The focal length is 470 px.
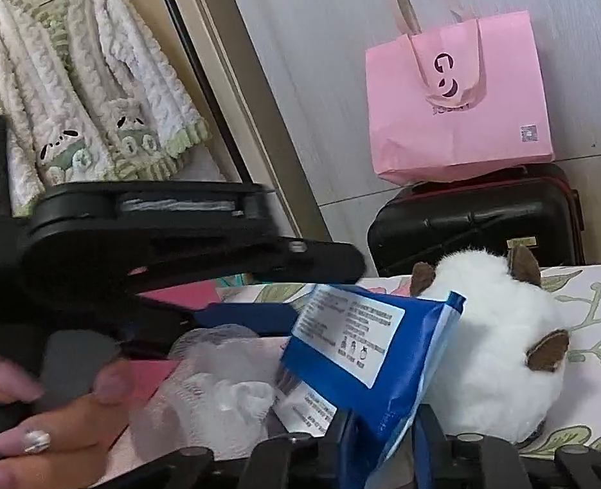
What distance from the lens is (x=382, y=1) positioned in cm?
82.3

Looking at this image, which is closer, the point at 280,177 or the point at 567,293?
the point at 567,293

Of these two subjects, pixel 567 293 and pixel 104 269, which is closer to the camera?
pixel 104 269

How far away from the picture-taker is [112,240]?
0.426 ft

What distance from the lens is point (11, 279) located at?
0.429ft

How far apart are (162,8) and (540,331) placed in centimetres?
128.2

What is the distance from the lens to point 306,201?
52.87 inches

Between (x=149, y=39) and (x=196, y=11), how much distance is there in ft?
0.453

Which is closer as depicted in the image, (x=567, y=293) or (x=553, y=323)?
(x=553, y=323)

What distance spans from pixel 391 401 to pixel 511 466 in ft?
0.187

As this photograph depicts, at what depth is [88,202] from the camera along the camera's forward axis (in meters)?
0.125

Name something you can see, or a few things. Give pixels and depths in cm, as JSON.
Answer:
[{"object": "blue pack", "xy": [376, 350], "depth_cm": 14.7}]

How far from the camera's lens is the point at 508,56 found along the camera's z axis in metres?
0.676

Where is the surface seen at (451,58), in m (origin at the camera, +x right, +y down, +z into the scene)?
(0.240, -0.321, 0.739)

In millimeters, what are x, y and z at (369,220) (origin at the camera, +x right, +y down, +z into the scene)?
(153, -55, 1072)

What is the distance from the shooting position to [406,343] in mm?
136

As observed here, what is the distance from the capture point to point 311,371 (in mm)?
174

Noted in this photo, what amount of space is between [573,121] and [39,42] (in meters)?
1.144
